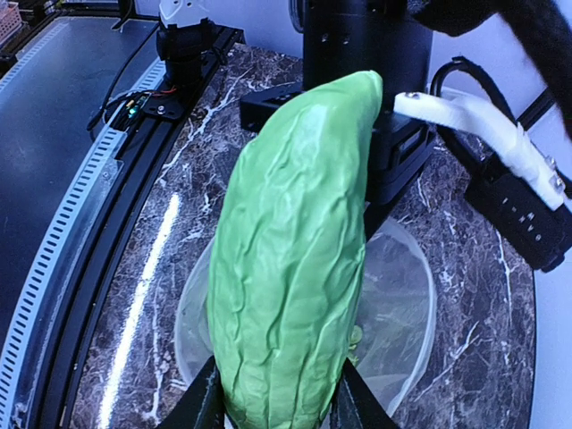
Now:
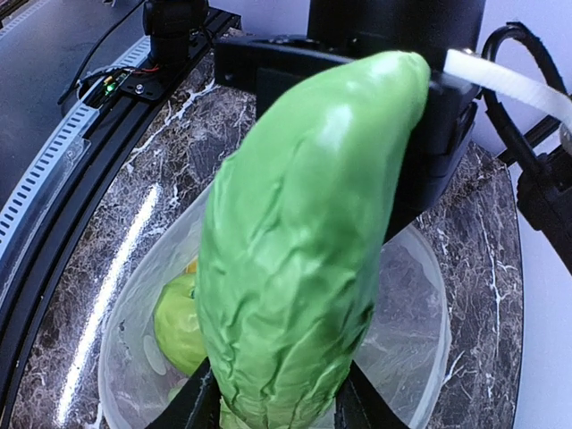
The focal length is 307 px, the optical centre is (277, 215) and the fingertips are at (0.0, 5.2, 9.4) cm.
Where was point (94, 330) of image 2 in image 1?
[145, 327]
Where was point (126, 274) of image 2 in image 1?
[170, 275]
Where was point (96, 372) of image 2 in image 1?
[150, 364]
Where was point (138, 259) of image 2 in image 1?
[181, 261]
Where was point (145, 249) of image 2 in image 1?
[185, 252]
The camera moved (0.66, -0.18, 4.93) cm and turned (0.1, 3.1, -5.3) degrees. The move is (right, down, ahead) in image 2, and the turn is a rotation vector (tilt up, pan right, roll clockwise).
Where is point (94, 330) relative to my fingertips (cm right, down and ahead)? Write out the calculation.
Match in image 1: (145, 327)
Lens distortion: too large to triangulate
Estimated depth: about 26.6 cm
Right of the camera: about -19.2 cm
Down from the camera: about 12.1 cm
Offset = (right, down, depth) - fingertips = (-19.2, 12.1, 26.6) - (0.0, 5.2, 9.4) = (-19.2, 6.9, 17.2) cm
Between the fingers? no
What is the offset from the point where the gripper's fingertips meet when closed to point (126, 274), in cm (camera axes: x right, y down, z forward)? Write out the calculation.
Match in image 1: (170, 275)
Lens distortion: too large to triangulate
Estimated depth: about 30.1 cm
Right of the camera: about -16.4 cm
Down from the camera: about 6.5 cm
Offset = (right, down, depth) - fingertips = (-16.4, 6.5, 30.1) - (0.0, 5.2, 9.4) = (-16.4, 1.3, 20.7) cm
Between the fingers? no
